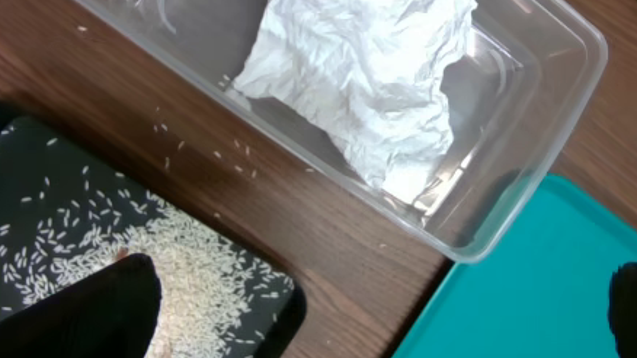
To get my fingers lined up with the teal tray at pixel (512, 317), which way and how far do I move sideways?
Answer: 10.9 cm to the right
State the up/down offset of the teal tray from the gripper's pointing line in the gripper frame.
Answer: 27.2 cm down
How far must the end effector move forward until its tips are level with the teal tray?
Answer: 22.2 cm
